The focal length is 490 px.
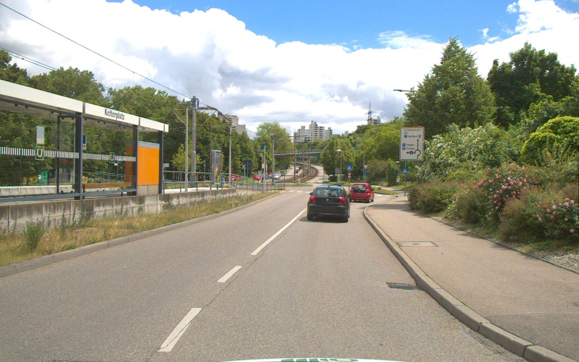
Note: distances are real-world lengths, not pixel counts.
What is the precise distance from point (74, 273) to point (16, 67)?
45.5 m

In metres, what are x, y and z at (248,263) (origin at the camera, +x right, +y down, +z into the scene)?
(-0.89, 1.56, 9.40)

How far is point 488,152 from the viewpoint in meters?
25.4

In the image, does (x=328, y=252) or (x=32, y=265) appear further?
(x=328, y=252)

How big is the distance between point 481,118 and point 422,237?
19.4 metres

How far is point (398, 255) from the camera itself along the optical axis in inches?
435

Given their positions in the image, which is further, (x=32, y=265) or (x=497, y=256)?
(x=497, y=256)

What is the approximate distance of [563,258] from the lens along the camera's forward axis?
921 cm

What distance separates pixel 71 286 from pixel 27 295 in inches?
26.5

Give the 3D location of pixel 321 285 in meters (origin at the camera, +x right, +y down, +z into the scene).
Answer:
(0.41, 1.57, 7.48)

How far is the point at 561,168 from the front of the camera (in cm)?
1386

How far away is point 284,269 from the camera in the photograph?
28.8ft

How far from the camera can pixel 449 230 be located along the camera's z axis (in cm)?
1518

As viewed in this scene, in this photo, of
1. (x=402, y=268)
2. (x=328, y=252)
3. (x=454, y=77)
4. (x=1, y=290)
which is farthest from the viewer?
(x=454, y=77)

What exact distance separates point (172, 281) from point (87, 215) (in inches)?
298

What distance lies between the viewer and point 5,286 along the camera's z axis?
22.3ft

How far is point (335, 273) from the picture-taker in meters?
8.52

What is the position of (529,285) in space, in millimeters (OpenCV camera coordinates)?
(3443, 1495, 7109)

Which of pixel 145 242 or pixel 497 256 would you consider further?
pixel 145 242

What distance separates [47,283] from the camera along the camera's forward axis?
23.0 feet

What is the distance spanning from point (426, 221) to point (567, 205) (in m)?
8.85

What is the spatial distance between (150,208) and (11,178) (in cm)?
3509

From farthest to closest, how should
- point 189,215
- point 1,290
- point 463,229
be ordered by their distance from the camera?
1. point 189,215
2. point 463,229
3. point 1,290
